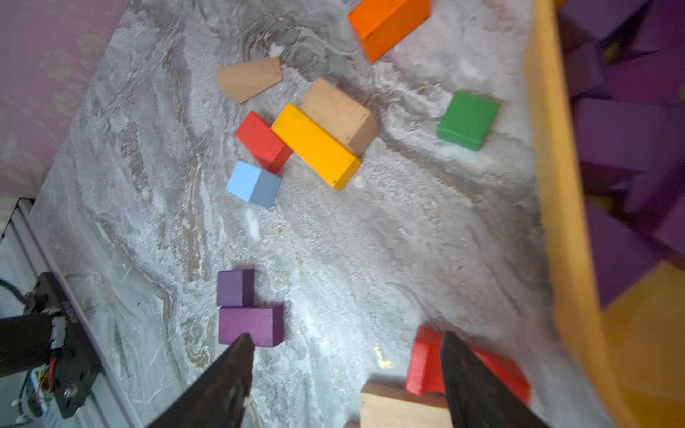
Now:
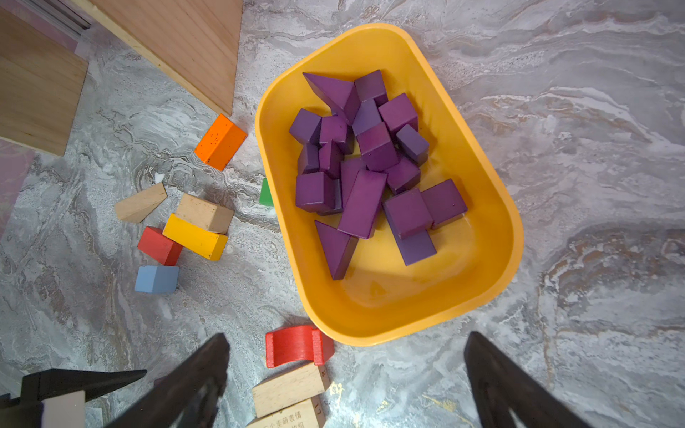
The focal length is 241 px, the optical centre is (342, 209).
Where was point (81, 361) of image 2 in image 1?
[151, 241]
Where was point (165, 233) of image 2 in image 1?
[275, 128]
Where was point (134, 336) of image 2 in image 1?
[210, 240]
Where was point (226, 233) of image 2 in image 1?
[360, 158]
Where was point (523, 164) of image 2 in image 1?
out of view
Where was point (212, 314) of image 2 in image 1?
[315, 259]
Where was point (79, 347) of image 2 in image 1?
[151, 224]
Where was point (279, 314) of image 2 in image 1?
[421, 307]
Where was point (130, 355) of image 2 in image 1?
[202, 259]
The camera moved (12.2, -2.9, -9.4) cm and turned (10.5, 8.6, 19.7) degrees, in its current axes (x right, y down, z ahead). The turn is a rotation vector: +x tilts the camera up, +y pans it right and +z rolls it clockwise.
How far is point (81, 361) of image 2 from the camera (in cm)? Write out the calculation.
Match in image 1: (151, 241)
Lens distortion: small, but non-square pixels can throw off triangulation
Estimated depth ≈ 33.0 cm
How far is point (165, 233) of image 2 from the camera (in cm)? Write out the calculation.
Match in image 1: (275, 128)
Lens distortion: small
Without the rotation = (275, 128) rotated by (-10.5, -8.6, -19.7) degrees = (221, 204)
Parallax in x = 221 - 165 = 56 px
Pixels from centre = 221 - 342 = -121 px
Depth = (focal length × move right - pixels from centre × move ahead) / parallax = (241 × 12.2 - (-121) × (-9.4)) / 56 = (2940.2 - 1137.4) / 56 = 1802.8 / 56 = 32.2 cm
